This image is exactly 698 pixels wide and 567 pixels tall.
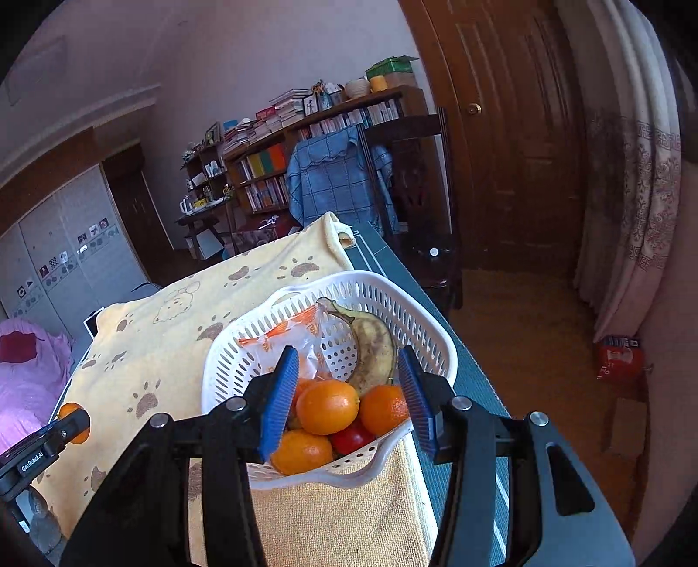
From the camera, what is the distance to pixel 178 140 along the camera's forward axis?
266.4cm

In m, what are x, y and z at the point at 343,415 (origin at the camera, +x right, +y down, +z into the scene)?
(-0.001, 0.079, 0.151)

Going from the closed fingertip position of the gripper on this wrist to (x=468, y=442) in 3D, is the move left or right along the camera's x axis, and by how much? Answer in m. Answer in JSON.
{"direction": "right", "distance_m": 0.030}

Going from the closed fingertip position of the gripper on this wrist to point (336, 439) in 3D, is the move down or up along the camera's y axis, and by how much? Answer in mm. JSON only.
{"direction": "down", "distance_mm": 67}

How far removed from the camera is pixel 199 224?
2.93m

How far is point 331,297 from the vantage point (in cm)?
24.9

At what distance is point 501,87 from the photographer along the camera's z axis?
33.66 inches

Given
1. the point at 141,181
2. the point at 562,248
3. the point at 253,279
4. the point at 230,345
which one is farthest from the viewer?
the point at 141,181

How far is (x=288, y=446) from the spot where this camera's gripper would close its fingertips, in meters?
0.08

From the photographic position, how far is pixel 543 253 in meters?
1.18

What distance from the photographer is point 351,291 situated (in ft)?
0.81

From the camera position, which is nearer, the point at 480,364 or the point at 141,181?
the point at 480,364

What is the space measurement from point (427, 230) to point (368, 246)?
0.84 m

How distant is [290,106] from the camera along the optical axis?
4.285ft

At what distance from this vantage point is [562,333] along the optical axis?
35.35 inches

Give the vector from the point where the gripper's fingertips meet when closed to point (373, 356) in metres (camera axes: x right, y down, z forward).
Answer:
(0.020, 0.016, 0.068)

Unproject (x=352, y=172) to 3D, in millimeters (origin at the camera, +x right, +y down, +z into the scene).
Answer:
(31, -545, 1204)

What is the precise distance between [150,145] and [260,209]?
3.46 metres

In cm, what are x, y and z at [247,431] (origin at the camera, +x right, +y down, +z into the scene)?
(-2.9, 4.2, 6.7)

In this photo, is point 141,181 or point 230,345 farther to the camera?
point 141,181

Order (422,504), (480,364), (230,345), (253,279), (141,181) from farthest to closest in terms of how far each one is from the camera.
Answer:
(141,181)
(480,364)
(253,279)
(230,345)
(422,504)

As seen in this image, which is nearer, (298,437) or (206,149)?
(298,437)

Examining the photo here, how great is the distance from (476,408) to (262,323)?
20.5 centimetres

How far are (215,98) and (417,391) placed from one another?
2.89 meters

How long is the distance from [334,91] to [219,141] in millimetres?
1573

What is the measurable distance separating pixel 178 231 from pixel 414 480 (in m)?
5.11

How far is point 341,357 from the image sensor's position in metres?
0.22
